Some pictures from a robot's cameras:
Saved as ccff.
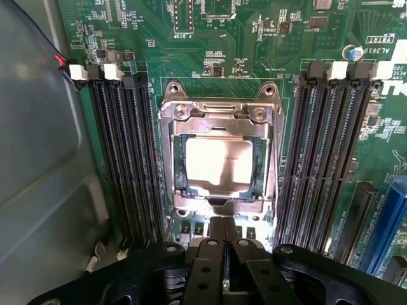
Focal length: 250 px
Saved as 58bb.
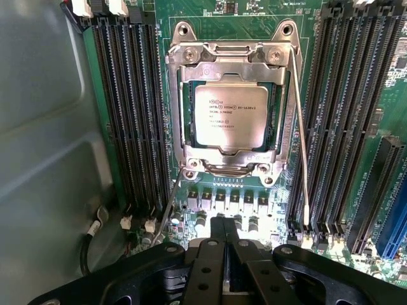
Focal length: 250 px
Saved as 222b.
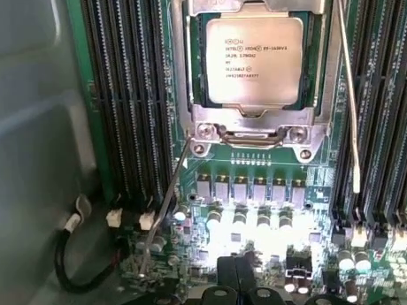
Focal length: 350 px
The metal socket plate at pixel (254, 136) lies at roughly 7.0 in from the camera.
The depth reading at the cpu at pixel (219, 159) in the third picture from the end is 6.4 in.
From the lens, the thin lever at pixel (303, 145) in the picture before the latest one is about 6.1 in away.
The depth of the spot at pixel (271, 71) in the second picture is 5.4 in.
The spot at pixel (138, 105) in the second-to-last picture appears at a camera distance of 6.5 in.
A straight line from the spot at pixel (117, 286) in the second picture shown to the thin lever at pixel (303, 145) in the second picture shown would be 5.0 in long.
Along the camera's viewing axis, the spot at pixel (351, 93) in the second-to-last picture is 5.5 in out.
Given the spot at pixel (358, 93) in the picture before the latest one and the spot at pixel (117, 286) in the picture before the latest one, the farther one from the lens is the spot at pixel (358, 93) in the picture before the latest one.
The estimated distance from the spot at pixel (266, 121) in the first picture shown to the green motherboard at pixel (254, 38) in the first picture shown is 1.8 in.
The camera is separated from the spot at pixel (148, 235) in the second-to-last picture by 8.6 in.
